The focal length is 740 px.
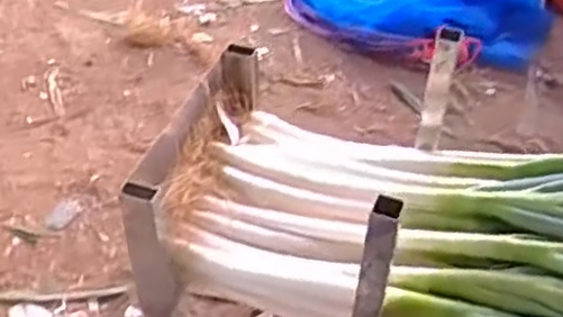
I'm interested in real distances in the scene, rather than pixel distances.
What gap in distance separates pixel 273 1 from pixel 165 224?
0.783m

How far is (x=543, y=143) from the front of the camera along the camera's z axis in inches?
44.38

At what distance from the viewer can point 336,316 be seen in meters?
0.718

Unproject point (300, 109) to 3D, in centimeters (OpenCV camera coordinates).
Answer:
(3.2, -8.5, 127.9)

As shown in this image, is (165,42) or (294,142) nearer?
(294,142)

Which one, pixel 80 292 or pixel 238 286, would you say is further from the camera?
pixel 80 292

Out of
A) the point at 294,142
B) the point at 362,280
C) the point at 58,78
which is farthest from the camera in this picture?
the point at 58,78

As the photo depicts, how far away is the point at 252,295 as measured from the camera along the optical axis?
0.768 metres

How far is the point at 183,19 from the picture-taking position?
1429mm

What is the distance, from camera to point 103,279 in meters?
1.030

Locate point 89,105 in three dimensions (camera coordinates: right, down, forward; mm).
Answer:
(-337, -93, 1282)

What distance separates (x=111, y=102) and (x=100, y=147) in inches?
4.41

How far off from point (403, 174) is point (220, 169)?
20.1 centimetres

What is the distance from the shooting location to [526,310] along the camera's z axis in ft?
2.163

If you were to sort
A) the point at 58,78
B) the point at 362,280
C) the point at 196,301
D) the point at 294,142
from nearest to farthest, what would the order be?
the point at 362,280 < the point at 294,142 < the point at 196,301 < the point at 58,78

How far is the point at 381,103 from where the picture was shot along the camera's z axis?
1.235 meters

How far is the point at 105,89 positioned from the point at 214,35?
235 millimetres

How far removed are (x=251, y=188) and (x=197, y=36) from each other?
2.085 feet

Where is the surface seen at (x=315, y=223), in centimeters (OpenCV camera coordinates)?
(3.4, 6.7, 76.9)

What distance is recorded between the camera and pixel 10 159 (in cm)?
119.0

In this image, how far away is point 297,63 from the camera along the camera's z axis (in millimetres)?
1341

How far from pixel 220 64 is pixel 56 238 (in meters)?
0.401
